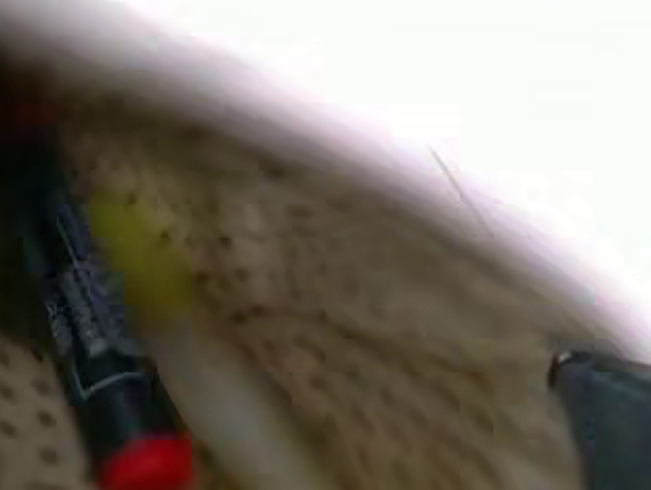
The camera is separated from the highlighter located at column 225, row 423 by 20 cm.
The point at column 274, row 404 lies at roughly 20 cm from the camera.
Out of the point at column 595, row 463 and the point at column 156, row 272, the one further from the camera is the point at column 156, row 272.
